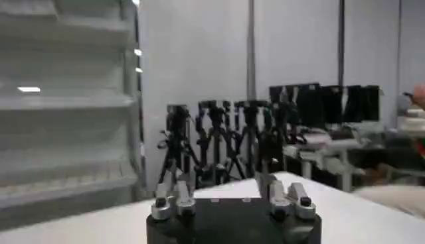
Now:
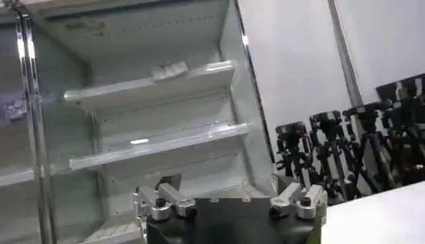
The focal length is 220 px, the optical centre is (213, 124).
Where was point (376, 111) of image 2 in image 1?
[258, 108]
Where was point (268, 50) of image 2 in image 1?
[181, 23]
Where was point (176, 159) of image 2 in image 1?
[39, 121]
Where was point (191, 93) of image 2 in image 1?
[74, 45]
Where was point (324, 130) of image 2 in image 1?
[211, 117]
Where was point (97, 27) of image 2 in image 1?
out of view
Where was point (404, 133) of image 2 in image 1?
[275, 131]
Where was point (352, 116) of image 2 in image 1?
[240, 108]
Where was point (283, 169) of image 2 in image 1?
[166, 149]
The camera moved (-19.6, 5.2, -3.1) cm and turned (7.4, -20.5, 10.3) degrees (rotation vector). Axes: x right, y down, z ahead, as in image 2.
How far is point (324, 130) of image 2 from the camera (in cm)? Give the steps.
Same point in image 1: (211, 117)
Lens distortion: small
Without the rotation = (211, 117) rotated by (-7.4, 20.5, -10.3) degrees = (294, 139)
Parallax in x = 294 - 324 = -30 px
Pixels from centre = 294 - 213 = 81 px
Depth = (focal length * move right - pixels from centre * move ahead) / parallax = (220 * (-19.6) - 81 * (-3.1)) / (-30) = (-4312 - (-251.1)) / (-30) = -4060.9 / (-30) = 135.4 cm
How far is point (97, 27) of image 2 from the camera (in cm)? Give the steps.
Same point in image 1: out of view, so can't triangulate
Depth: about 115.0 cm
